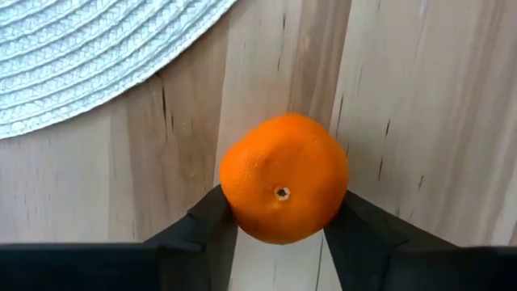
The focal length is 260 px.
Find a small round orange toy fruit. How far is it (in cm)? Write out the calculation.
Pixel: (283, 178)
Edge pixels: (229, 203), (345, 153)
Span in the image = √((345 − 229)² + (203 − 153)²) = 126 px
Real span ≈ 4.0 cm
Distance = focal length × real span / span in the image = 260 × 4.0 / 126 = 8.3 cm
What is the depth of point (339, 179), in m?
0.081
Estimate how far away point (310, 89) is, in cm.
10.0
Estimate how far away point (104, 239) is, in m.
0.113
